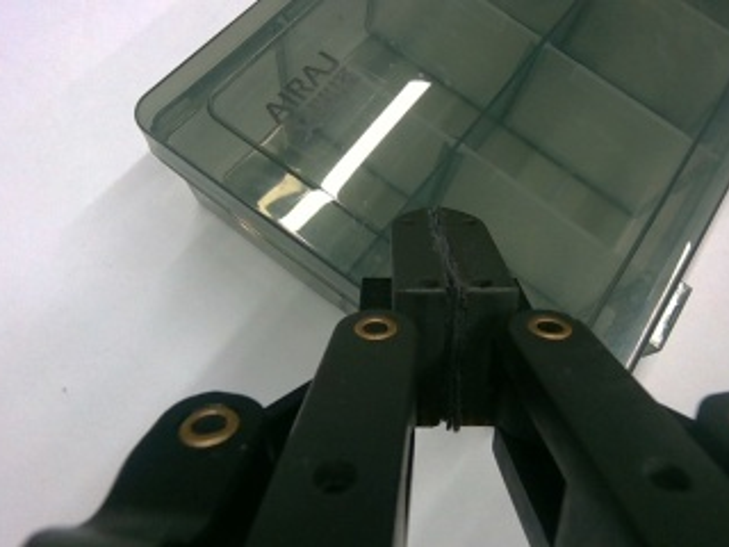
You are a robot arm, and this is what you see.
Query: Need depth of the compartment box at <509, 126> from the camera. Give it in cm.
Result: Estimated at 17.8 cm.
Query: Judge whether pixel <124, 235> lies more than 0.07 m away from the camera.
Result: yes
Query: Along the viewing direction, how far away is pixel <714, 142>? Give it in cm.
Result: The camera is 13.5 cm from pixel <714, 142>.
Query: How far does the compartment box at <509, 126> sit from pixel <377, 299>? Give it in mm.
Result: Roughly 114 mm.
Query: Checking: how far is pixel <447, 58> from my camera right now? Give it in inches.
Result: Its depth is about 6.8 in.
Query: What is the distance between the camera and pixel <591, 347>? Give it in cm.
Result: It's roughly 7.2 cm from the lens.
